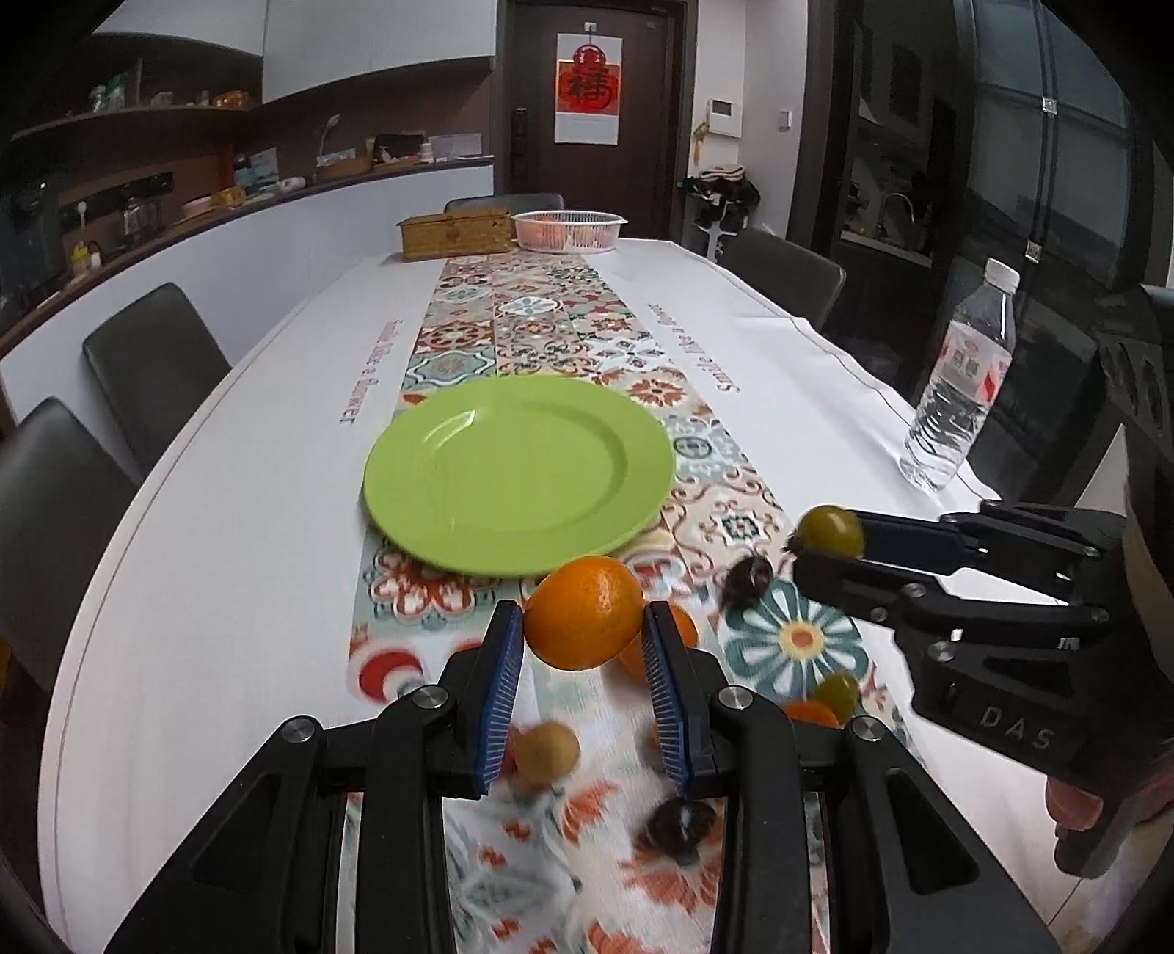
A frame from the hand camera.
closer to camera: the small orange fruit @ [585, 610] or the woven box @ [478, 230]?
The small orange fruit.
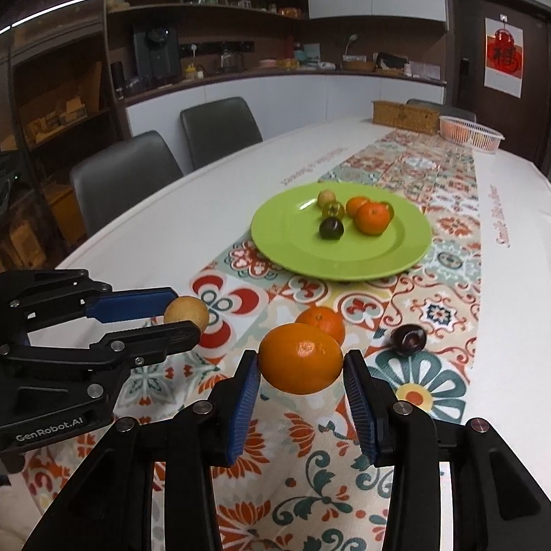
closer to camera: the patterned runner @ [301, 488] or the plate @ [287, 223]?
The patterned runner.
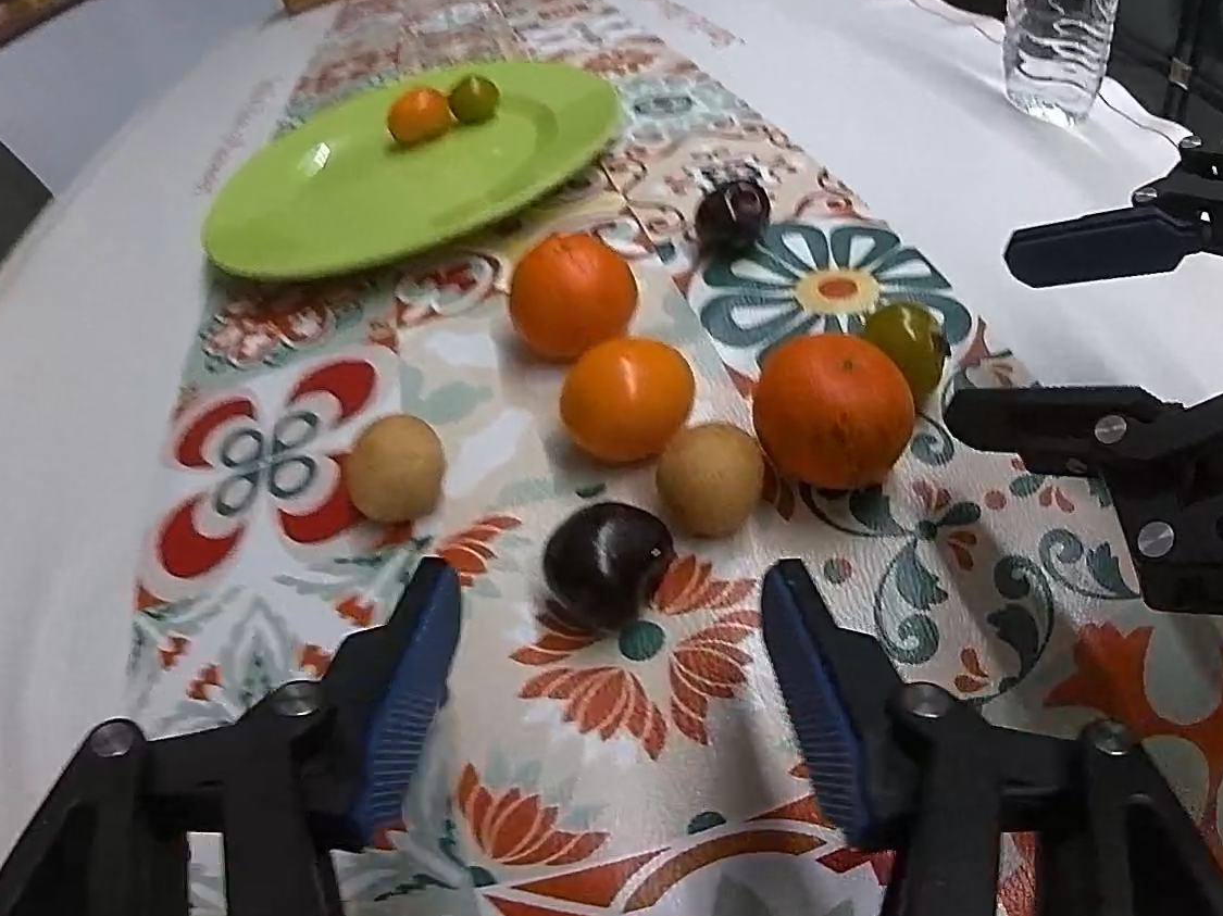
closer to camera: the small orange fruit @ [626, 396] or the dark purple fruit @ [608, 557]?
The dark purple fruit.
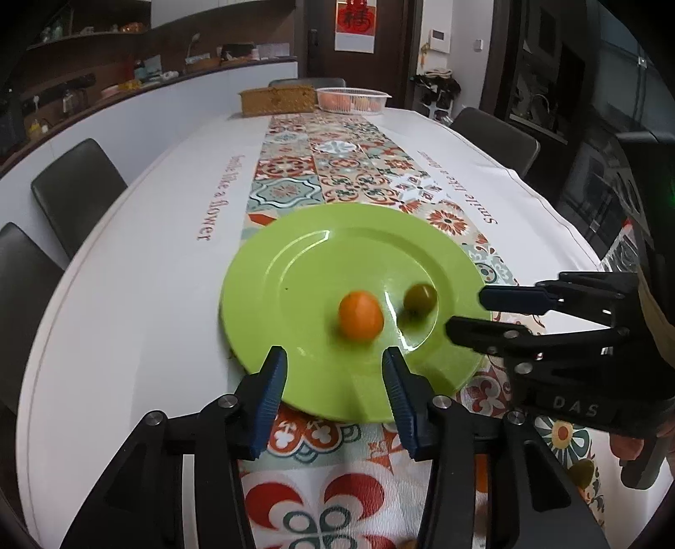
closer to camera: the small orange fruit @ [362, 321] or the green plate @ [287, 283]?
The small orange fruit.
